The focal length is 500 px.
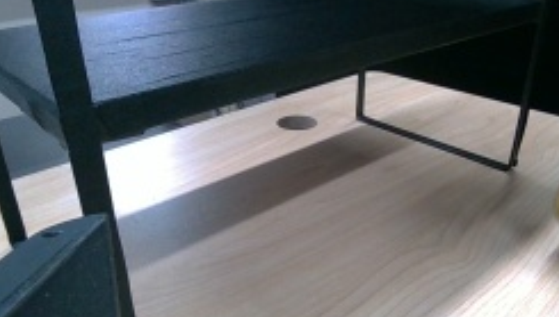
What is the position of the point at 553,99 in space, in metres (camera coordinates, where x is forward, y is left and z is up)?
(1.244, -0.693, 0.149)

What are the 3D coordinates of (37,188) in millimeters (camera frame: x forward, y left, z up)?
(529, 255, -32)

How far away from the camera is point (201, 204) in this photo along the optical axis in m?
0.502

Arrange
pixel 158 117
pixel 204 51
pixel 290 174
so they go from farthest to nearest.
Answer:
1. pixel 290 174
2. pixel 204 51
3. pixel 158 117

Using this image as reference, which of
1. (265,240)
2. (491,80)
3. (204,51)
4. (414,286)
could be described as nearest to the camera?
(204,51)

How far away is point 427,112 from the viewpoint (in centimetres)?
75.4

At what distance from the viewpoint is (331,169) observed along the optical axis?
576 millimetres

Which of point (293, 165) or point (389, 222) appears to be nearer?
point (389, 222)

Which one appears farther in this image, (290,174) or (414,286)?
(290,174)

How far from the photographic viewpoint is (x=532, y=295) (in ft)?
1.206

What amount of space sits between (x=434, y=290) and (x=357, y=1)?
0.280m

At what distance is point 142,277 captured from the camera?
0.394m

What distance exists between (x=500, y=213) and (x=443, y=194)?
0.060 m

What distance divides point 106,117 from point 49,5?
5.1 centimetres

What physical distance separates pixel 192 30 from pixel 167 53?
0.065 metres

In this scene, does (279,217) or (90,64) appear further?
(279,217)

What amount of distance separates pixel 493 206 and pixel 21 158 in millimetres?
1525

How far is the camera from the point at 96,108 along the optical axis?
21.7 cm

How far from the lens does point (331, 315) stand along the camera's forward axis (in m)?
0.352

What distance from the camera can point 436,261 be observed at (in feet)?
1.347

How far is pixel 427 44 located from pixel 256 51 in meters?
0.142

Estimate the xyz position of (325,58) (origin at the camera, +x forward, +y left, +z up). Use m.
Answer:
(0.307, -0.028, 0.060)

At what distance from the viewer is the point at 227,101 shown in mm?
267
